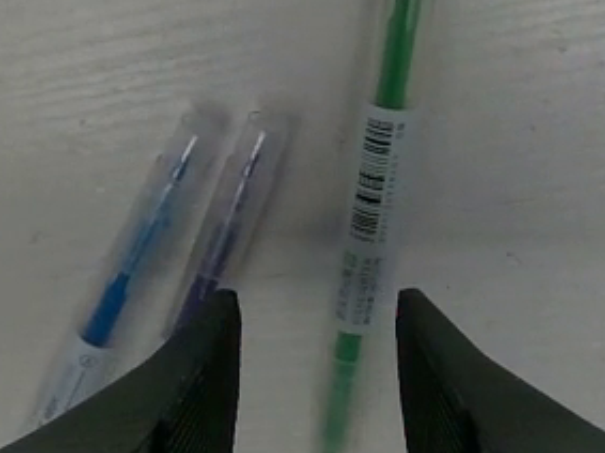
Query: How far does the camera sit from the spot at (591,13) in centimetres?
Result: 13.9 cm
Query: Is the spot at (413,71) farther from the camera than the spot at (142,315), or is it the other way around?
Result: The spot at (142,315)
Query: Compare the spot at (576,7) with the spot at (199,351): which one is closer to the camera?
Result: The spot at (199,351)
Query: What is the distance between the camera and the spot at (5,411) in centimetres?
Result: 19.4 cm
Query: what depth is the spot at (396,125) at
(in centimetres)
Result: 15.1 cm
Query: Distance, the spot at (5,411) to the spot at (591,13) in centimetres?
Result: 15.0 cm
